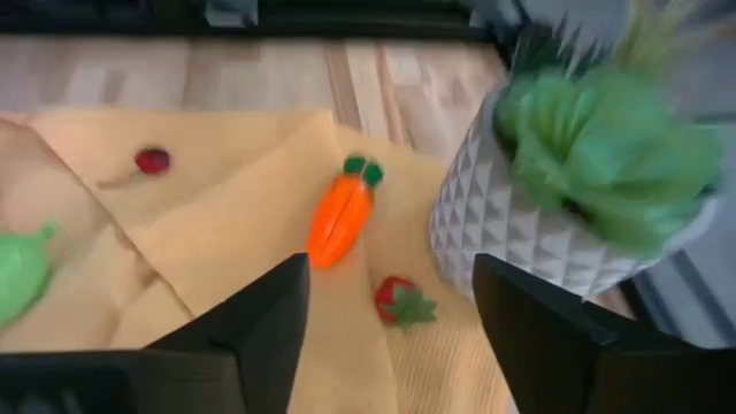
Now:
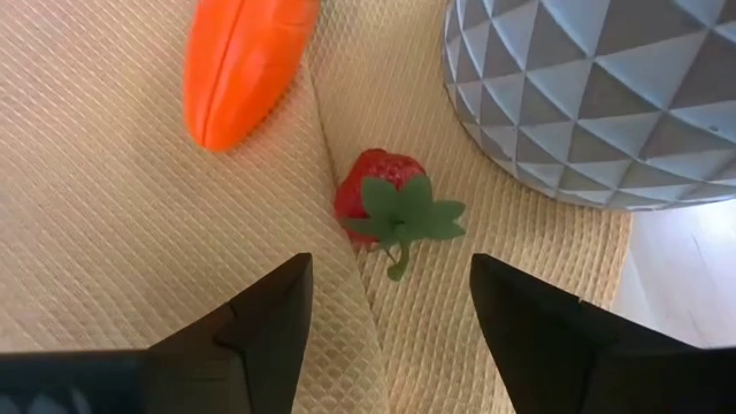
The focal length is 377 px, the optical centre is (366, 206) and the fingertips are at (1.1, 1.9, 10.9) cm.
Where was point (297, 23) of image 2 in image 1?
[363, 217]
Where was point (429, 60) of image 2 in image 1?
[420, 236]
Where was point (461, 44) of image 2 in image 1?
[437, 234]
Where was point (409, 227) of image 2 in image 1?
[411, 311]
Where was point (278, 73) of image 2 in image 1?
[351, 236]
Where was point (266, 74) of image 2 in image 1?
[346, 236]
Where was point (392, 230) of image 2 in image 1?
[403, 314]
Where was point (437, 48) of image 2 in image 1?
[424, 231]
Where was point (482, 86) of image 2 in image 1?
[446, 253]
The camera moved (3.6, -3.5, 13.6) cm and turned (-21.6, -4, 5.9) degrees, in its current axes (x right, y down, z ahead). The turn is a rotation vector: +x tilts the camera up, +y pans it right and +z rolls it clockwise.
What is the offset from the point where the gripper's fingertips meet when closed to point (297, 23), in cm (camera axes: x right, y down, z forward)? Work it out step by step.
Match in image 1: (363, 217)
Lens distortion: small
With the camera's turn undone = (363, 217) rotated by (21.6, 4, -5.9) degrees = (384, 68)
Shift in x = 384 - 297 = 87 px
Pixels from centre = 384 - 366 = 18 px
Depth = (focal length × move right - pixels from centre × move ahead) / shift = (377 × 3.6 - 18 × 13.6) / 87 = (1357.2 - 244.8) / 87 = 1112.4 / 87 = 12.8 cm
Right of the camera = (x - centre x) × depth / focal length = (297 - 366) × 12.8 / 377 = -2.3 cm
Down from the camera = (y - centre y) × depth / focal length = (23 - 206) × 12.8 / 377 = -6.2 cm
Offset = (right, down, depth) - fingertips = (-2.3, -6.2, 12.8) - (1.1, 1.9, 10.9) = (-3.4, -8.1, 1.9) cm
Between the fingers? no
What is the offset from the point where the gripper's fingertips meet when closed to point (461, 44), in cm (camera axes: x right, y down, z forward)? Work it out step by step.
Match in image 1: (437, 234)
Lens distortion: small
With the camera's turn undone = (437, 234) rotated by (21.6, 4, -5.9) degrees = (464, 78)
Shift in y = 78 - 44 = 34 px
Pixels from centre = 78 - 206 = -128 px
Depth = (focal length × move down - pixels from centre × move ahead) / shift = (377 × (-3.5) - (-128) × 13.6) / 34 = (-1319.5 - (-1740.8)) / 34 = 421.3 / 34 = 12.4 cm
Right of the camera = (x - centre x) × depth / focal length = (461 - 366) × 12.4 / 377 = 3.1 cm
Down from the camera = (y - centre y) × depth / focal length = (44 - 206) × 12.4 / 377 = -5.3 cm
Offset = (right, down, depth) - fingertips = (3.1, -5.3, 12.4) - (1.1, 1.9, 10.9) = (2.0, -7.2, 1.5) cm
Between the fingers? no
